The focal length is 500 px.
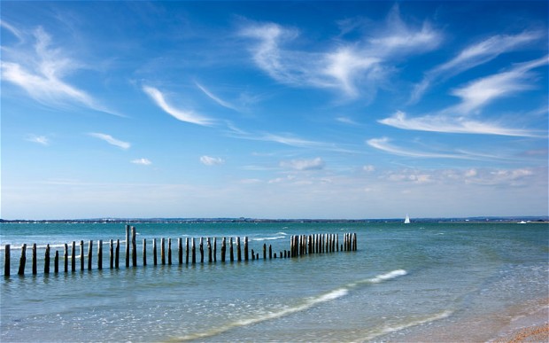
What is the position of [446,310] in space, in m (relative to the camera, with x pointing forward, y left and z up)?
(15.12, -5.16, -4.16)

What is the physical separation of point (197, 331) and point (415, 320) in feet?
19.2

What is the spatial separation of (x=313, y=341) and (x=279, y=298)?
6.03m

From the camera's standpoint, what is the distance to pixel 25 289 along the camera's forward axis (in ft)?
65.4

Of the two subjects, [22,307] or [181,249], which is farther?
[181,249]

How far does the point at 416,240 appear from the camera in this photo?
217 feet

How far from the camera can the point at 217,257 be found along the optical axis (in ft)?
122

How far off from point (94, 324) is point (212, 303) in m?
4.16

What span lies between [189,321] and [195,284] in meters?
7.71

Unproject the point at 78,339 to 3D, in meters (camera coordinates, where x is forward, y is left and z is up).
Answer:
(11.88, 4.61, -3.96)

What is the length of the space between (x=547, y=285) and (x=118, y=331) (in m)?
17.2

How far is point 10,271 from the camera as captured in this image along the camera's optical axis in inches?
1008

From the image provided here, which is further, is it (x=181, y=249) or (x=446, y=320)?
(x=181, y=249)

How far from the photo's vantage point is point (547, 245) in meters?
52.7

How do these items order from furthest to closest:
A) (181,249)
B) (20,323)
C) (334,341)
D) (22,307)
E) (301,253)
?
(301,253) > (181,249) > (22,307) > (20,323) > (334,341)

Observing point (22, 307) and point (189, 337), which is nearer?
point (189, 337)

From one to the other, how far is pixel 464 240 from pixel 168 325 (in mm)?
58634

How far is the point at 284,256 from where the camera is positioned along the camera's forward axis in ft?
114

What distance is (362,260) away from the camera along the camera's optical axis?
33.7 meters

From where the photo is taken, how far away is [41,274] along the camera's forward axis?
81.1 feet

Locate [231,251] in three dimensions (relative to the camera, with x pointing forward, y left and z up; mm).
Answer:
(31875, 2711, -5030)

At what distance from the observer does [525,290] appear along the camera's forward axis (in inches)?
760

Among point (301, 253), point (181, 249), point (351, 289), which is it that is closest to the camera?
point (351, 289)
